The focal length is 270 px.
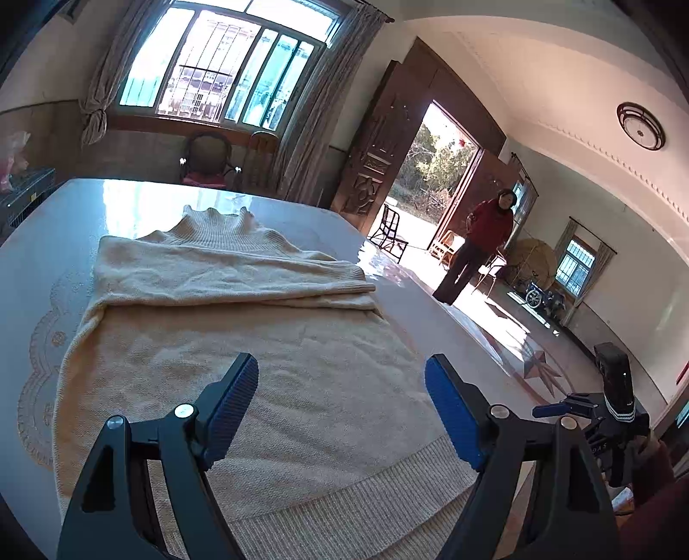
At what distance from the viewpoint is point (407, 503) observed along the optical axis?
0.170 metres

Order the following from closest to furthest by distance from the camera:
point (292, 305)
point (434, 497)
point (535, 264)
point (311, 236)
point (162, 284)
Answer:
point (434, 497)
point (162, 284)
point (292, 305)
point (311, 236)
point (535, 264)

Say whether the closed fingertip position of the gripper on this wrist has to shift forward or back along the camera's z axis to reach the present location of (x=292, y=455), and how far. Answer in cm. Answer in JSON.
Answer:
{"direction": "forward", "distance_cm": 5.7}

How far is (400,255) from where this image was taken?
10.894 feet

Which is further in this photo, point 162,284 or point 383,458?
point 162,284

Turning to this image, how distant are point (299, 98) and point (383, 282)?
2.429 metres

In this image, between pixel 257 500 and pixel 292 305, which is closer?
pixel 257 500

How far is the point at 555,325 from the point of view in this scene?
4280 millimetres

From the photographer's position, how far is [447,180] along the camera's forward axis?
375.1cm

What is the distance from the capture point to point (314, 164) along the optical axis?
8.062ft

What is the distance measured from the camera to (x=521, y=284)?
501.8 centimetres

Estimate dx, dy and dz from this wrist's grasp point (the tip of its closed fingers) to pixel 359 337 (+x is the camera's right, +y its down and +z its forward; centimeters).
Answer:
(2.9, 3.4, 23.2)

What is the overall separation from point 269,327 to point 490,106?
4.745 metres

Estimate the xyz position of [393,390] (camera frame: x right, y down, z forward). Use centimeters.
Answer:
(6.6, 12.2, 29.7)

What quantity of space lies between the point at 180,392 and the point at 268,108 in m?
2.732

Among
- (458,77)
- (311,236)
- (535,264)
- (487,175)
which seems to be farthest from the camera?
(535,264)

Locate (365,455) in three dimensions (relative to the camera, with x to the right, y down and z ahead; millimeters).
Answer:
(24, 153, 207)

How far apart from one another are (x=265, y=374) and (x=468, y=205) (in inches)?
174.33

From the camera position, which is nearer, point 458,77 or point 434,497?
point 434,497

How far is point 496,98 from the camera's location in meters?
2.909

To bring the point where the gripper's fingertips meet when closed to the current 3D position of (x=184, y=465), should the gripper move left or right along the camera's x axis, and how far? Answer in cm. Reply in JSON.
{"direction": "left", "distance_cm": 3.8}

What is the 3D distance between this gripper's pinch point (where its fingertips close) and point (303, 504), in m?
0.132

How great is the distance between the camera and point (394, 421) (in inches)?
9.97

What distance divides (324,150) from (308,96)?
60.2 centimetres

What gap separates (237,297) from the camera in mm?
306

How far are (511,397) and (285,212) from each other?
2.267 feet

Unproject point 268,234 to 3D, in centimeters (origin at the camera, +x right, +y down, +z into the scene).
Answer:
(-13.8, -10.5, 49.3)
